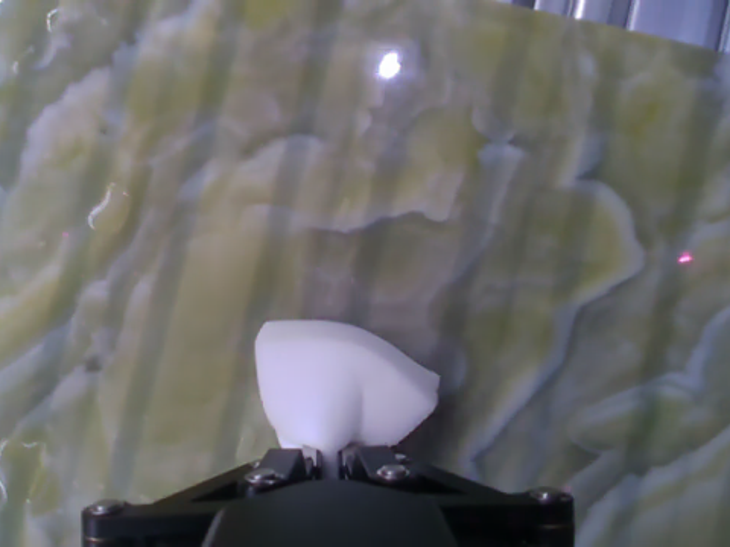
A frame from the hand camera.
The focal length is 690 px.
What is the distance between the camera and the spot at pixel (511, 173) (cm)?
Its depth is about 27.5 centimeters.

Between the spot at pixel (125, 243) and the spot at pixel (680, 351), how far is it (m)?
About 0.222 meters, straight-line.

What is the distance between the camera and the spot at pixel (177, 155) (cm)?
I'd estimate 27.8 centimeters.

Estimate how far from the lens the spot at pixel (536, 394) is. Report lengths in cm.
About 26.9 centimeters.

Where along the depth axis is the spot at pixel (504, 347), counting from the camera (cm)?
That's 27.1 centimeters.

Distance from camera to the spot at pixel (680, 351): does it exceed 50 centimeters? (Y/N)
N

